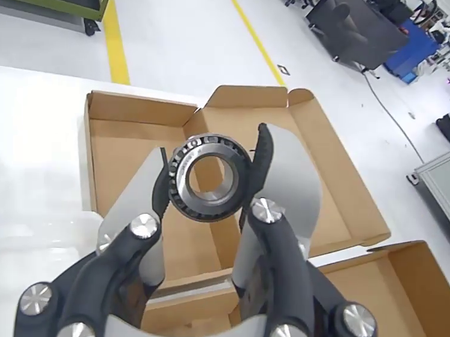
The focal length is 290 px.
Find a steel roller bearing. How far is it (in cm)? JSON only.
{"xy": [214, 206], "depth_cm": 11.9}
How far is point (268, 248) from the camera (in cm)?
7.9
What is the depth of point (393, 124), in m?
3.050
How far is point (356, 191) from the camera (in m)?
0.515
